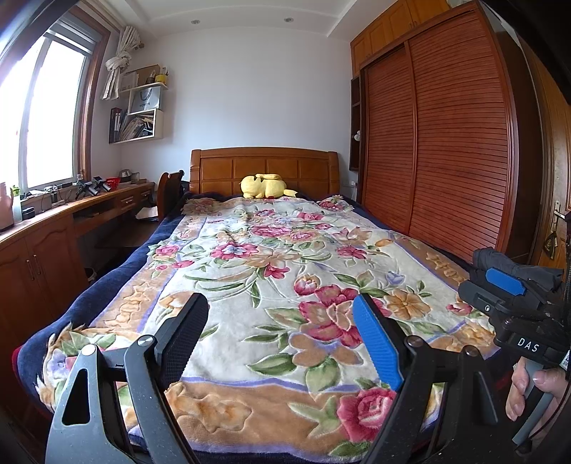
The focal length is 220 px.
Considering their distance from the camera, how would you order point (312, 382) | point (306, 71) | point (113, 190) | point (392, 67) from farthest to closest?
point (306, 71), point (113, 190), point (392, 67), point (312, 382)

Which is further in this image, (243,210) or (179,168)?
(179,168)

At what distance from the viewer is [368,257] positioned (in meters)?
0.882

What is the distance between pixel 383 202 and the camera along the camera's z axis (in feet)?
4.805

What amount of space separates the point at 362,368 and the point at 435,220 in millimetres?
962

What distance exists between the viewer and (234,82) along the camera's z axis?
1.714 m

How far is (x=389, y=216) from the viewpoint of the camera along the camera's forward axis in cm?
139.8

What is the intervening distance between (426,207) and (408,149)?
40.3 centimetres

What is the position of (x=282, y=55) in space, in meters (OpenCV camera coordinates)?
(0.028, -1.884, 1.666)

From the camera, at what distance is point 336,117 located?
1934mm

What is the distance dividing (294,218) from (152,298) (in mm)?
1047

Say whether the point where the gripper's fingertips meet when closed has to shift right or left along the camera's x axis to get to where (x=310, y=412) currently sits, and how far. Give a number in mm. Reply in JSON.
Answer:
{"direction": "right", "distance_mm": 50}

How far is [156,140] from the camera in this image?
1.780m

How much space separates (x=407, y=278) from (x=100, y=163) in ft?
7.842

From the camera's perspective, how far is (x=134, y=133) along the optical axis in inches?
61.88

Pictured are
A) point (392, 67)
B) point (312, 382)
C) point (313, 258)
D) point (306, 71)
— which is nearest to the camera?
point (312, 382)

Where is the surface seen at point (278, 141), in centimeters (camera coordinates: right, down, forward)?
(-1.5, -94.0, 196.0)

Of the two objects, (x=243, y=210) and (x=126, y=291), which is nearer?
(x=126, y=291)

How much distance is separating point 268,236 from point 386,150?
1081 millimetres

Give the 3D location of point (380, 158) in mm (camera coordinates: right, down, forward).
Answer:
(762, -619, 1467)

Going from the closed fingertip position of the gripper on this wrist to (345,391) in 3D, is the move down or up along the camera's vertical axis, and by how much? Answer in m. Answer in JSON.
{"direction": "down", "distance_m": 0.236}

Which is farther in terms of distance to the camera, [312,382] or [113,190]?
[113,190]

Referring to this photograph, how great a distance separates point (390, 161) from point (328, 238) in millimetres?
817

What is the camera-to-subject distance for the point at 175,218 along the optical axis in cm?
133.7

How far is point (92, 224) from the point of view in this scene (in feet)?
3.382

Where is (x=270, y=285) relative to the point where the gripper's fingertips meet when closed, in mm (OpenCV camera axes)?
(-29, 108, 550)

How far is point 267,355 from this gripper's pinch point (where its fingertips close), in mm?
343
